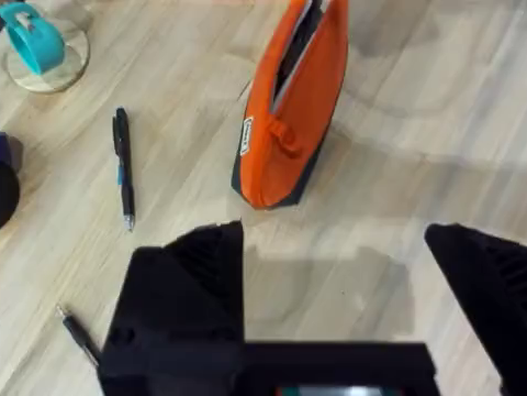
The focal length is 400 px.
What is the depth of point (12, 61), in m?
0.49
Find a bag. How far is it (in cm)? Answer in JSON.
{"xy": [293, 105], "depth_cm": 35.8}
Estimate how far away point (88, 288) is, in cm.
42.4
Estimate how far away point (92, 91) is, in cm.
47.7
